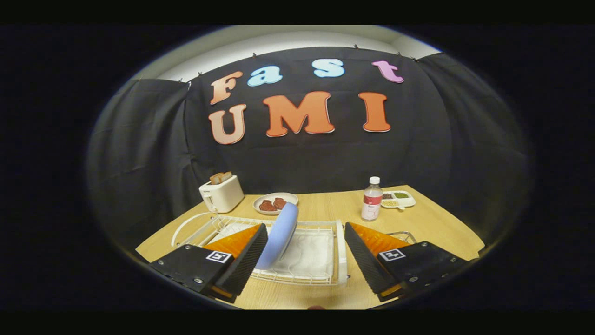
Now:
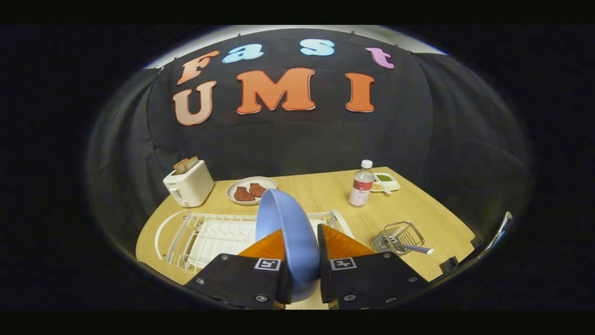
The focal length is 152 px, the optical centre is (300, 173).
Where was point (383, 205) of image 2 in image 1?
[395, 220]
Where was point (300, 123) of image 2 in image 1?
[322, 145]
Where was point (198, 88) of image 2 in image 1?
[230, 110]
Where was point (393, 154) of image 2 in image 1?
[414, 172]
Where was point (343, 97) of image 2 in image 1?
[360, 118]
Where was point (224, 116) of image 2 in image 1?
[255, 137]
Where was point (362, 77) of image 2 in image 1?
[374, 95]
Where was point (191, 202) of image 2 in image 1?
[220, 208]
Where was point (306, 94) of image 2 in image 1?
[325, 117]
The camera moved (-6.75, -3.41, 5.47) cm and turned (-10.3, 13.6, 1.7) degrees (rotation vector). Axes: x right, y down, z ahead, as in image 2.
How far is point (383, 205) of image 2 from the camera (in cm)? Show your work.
In image 1: (395, 220)
Lens distortion: too large to triangulate
Estimated depth ~ 44.3 cm
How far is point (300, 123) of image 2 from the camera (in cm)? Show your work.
In image 1: (322, 145)
Lens distortion: too large to triangulate
Estimated depth ~ 62.3 cm
